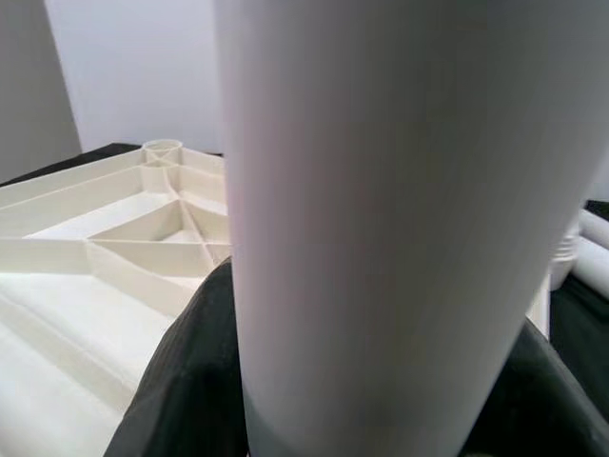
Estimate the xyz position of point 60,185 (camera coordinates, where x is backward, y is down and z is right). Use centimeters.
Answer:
(-35.7, -3.6, -22.9)

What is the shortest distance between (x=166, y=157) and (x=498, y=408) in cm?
43.6

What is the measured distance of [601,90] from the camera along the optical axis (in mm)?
42

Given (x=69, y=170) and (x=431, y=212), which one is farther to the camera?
(x=69, y=170)

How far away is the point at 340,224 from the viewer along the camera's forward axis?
0.05 meters

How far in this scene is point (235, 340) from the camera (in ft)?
0.20

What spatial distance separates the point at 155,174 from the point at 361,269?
418mm

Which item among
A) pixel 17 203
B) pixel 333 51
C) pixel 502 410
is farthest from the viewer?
pixel 17 203

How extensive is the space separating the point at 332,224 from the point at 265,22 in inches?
0.95

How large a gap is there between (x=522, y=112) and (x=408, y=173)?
0.044ft

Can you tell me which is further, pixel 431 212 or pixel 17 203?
pixel 17 203

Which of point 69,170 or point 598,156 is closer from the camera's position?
point 598,156

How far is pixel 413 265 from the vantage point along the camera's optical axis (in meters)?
0.05

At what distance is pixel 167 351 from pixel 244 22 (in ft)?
0.16

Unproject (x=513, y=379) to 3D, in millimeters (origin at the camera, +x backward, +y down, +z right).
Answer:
(-61, 25, 33)

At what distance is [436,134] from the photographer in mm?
41

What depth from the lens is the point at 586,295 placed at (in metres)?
0.30

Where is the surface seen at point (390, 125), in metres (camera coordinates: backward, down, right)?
(-0.041, -0.011, 0.009)

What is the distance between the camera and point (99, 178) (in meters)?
0.39

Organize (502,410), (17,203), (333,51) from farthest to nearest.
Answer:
(17,203) > (502,410) > (333,51)

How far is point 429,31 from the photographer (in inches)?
1.46

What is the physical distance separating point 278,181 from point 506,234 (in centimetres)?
3.0

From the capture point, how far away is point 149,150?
0.45 metres
